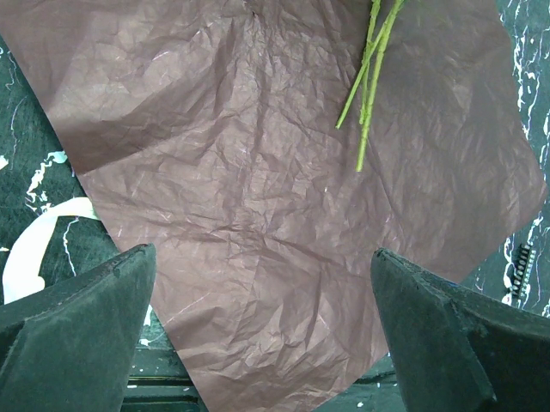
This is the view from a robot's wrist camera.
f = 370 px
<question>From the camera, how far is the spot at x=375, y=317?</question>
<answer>0.402 metres from the camera.</answer>
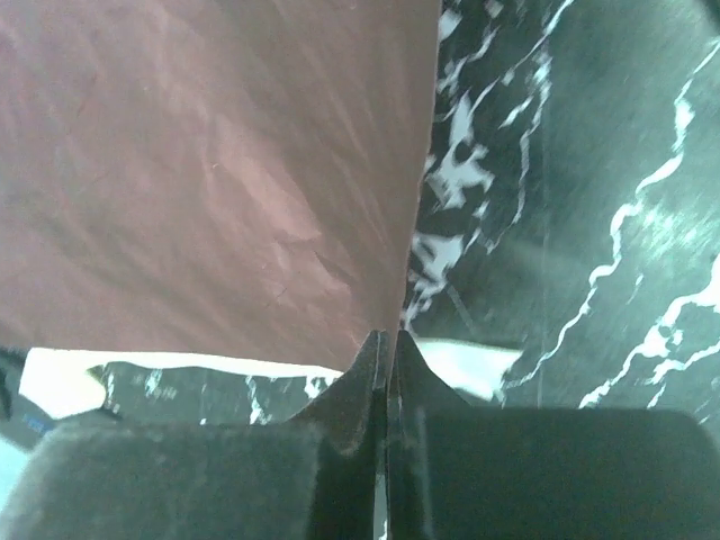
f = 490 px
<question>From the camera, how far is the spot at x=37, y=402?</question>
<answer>0.389 metres from the camera.</answer>
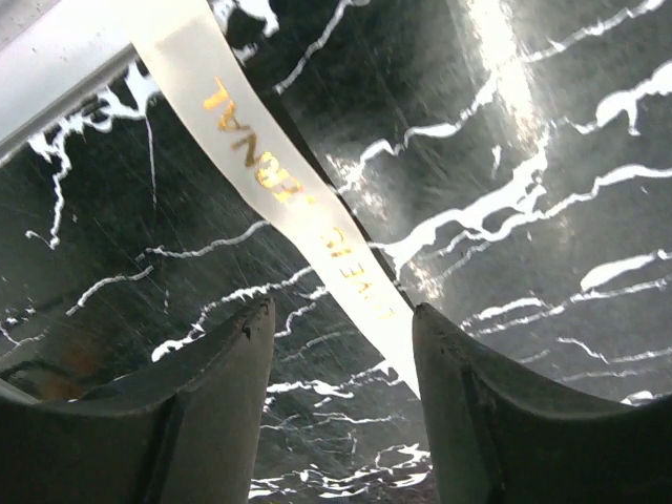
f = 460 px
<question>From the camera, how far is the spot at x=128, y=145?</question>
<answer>0.146 metres from the camera.</answer>
